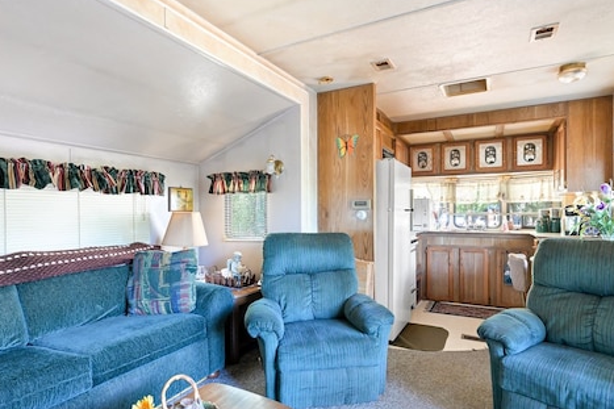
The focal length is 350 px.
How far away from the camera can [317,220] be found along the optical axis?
3.82 metres

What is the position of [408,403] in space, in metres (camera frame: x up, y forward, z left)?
(-1.26, 2.18, -0.64)

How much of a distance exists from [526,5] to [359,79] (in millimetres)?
1503

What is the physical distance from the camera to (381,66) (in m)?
3.12

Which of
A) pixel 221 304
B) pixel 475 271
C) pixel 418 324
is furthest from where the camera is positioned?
pixel 475 271

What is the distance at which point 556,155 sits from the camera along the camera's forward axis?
4467mm

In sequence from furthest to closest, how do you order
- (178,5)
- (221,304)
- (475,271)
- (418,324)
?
(475,271), (418,324), (221,304), (178,5)

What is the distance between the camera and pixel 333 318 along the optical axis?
256 cm

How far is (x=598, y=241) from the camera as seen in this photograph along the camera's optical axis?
206cm

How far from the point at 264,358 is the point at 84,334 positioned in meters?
1.09

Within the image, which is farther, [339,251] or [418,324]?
[418,324]

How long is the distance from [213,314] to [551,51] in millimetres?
3384

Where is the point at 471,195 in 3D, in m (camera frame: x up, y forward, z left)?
(0.14, 5.43, -2.56)

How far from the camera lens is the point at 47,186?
2.85 metres

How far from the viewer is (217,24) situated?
2.42 m

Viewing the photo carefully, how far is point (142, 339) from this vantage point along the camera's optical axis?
2.04 metres

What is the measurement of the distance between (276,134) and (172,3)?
1.68 m

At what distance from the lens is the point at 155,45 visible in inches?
89.1

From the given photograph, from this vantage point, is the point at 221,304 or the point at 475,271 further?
the point at 475,271

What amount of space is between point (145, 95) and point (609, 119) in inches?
186

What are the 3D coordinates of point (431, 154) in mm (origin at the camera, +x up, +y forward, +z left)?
(765, 5345, -1917)

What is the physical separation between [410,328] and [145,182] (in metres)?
3.15

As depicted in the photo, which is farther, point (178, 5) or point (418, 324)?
point (418, 324)
